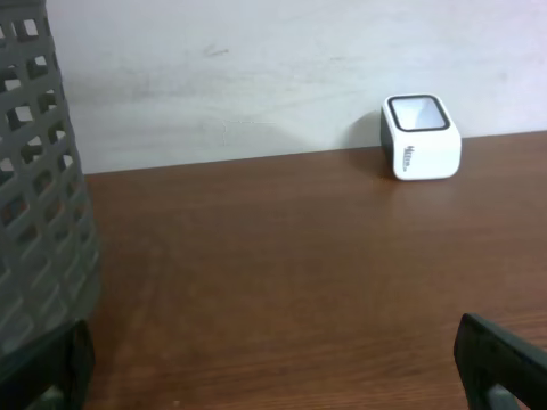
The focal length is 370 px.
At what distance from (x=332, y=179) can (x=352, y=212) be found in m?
0.095

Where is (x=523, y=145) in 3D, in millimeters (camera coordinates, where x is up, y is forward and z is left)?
(98, 596, -409)

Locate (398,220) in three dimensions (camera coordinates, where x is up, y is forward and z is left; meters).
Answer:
(-0.018, 0.438, -0.148)

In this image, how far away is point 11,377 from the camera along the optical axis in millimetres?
67

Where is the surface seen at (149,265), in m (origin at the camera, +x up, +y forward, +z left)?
(-0.066, 0.401, 0.134)

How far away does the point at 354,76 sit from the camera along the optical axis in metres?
0.582

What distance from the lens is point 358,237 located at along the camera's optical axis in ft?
1.370

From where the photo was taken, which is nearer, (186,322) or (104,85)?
(186,322)

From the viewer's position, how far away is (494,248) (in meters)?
0.381

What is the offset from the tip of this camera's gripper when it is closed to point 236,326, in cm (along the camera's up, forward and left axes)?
(-7.1, 22.4, 3.2)

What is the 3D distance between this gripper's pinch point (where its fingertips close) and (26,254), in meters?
0.217

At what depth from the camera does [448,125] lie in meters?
0.503

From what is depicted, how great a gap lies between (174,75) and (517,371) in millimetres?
582

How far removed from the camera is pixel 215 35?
1.778 ft

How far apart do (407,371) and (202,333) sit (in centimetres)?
16.6

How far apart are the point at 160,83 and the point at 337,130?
0.968 ft

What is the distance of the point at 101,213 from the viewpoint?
0.511m

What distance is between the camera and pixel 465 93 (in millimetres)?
604

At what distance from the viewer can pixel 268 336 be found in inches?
12.08

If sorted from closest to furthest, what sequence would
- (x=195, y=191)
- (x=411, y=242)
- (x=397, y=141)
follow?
1. (x=411, y=242)
2. (x=397, y=141)
3. (x=195, y=191)

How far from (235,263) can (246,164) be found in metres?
0.255

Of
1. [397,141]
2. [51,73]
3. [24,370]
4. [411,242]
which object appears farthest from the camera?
[397,141]

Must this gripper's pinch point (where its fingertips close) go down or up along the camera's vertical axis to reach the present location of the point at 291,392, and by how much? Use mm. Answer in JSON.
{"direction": "down", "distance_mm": 100}

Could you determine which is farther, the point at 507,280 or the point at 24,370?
the point at 507,280

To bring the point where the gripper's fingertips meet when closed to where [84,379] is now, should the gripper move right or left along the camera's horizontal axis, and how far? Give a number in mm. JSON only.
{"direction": "left", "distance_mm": 48}

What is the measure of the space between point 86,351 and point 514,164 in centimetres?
60.9
